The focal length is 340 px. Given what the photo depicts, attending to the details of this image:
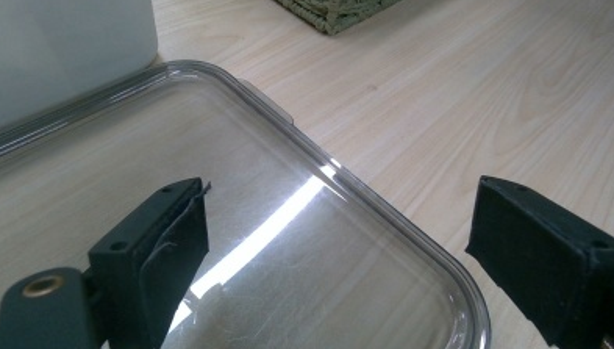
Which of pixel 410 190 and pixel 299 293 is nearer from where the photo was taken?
pixel 299 293

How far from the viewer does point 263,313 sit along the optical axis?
127 millimetres

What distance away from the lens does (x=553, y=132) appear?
21.4cm

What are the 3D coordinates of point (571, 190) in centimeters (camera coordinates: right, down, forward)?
(14.7, 0.9, 18.8)

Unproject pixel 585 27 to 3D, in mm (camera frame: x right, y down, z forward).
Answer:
(248, -131, 300)

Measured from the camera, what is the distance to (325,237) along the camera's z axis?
5.86 inches

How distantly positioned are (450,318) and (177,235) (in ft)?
0.376

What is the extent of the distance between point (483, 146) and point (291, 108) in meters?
0.113

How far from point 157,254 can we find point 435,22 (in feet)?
0.896

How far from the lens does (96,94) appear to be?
0.555 ft

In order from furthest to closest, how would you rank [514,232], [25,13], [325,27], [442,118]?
[325,27] > [442,118] > [25,13] > [514,232]

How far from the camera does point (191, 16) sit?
224 millimetres

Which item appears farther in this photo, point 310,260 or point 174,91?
point 174,91

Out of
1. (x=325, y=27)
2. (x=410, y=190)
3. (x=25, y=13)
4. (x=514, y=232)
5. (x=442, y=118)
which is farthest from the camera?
(x=325, y=27)

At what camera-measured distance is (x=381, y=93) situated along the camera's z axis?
0.209 m

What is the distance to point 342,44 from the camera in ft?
0.757

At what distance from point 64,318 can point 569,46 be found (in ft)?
1.190

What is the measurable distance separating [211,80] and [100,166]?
0.246 ft

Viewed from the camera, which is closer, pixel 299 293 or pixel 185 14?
pixel 299 293

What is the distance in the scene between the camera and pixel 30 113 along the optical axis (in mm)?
153

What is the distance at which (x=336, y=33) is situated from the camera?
0.237m

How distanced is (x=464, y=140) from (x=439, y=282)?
9.1cm

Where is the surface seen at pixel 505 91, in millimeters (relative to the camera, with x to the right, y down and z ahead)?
(135, -56, 229)
